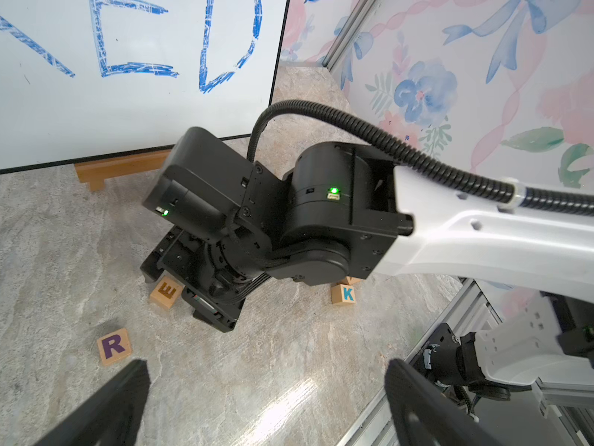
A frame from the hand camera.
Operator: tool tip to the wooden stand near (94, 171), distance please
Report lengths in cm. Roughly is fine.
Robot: Approximately 34 cm.
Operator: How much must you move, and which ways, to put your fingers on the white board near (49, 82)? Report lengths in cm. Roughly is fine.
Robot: Looks like 23 cm to the left, 10 cm up and 23 cm forward.
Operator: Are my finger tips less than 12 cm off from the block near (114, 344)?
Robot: Nope
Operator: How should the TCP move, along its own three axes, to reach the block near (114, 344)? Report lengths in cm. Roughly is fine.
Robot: In the gripper's frame, the offset from the fingertips to the block near (114, 344) is 17 cm to the left, 15 cm down and 13 cm forward.
